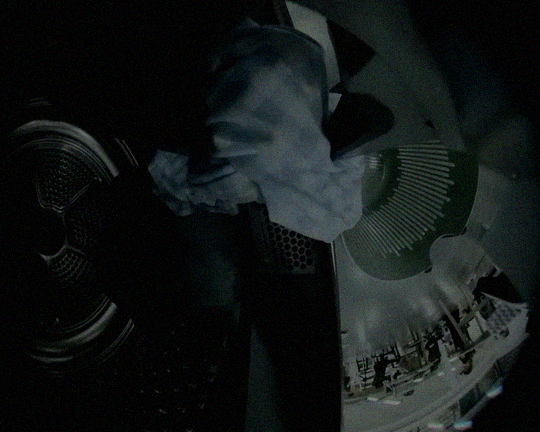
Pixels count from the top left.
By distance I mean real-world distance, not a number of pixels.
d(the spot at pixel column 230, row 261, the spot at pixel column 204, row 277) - 3.1 cm.
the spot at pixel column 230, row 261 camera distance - 13.0 cm.
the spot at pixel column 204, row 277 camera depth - 11.6 cm.
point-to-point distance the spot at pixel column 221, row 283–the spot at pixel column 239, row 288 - 2.0 cm.
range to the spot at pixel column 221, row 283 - 12.1 cm.
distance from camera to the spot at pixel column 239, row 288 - 12.9 cm.
